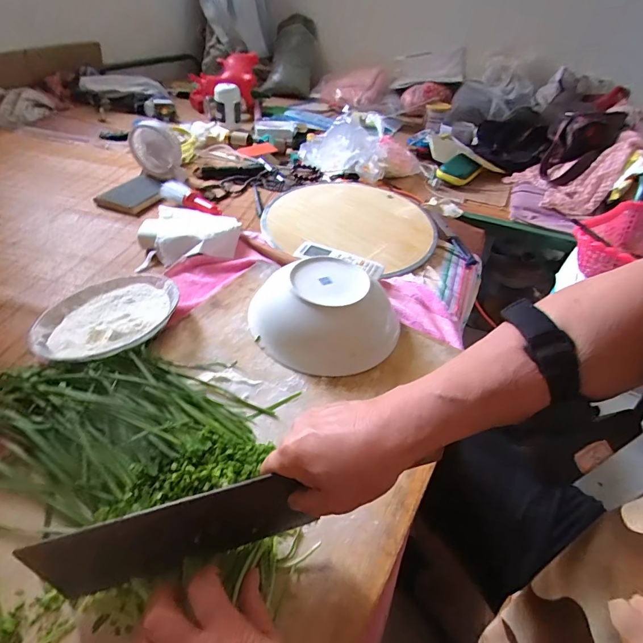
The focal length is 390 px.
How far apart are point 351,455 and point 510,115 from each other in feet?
5.361

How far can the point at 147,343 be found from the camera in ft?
1.577

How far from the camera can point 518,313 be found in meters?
0.278

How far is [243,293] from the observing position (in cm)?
58.3

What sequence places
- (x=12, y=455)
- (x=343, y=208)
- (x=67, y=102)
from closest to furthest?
(x=12, y=455) → (x=343, y=208) → (x=67, y=102)

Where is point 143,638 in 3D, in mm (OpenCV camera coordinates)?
(-119, 212, 261)

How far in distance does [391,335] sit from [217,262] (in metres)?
0.317

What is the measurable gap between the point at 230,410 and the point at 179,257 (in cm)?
32.5

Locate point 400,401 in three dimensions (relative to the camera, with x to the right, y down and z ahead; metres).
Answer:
(0.055, 0.055, 0.271)

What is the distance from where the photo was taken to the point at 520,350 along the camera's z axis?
0.847 feet

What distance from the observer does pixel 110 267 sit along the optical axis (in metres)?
0.639

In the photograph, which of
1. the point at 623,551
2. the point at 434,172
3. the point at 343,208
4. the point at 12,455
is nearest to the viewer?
the point at 623,551

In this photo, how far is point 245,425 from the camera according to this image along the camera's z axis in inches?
17.00

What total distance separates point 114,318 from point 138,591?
13.09 inches

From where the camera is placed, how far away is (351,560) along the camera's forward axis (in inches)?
13.73

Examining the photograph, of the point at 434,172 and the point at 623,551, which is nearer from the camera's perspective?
the point at 623,551

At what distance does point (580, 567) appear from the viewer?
245 mm

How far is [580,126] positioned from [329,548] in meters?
1.212

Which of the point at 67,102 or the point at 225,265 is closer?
the point at 225,265

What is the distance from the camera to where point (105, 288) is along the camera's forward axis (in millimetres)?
566

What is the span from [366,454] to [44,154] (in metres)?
1.143

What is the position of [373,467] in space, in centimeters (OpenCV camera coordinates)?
(3.5, 9.8, 26.1)
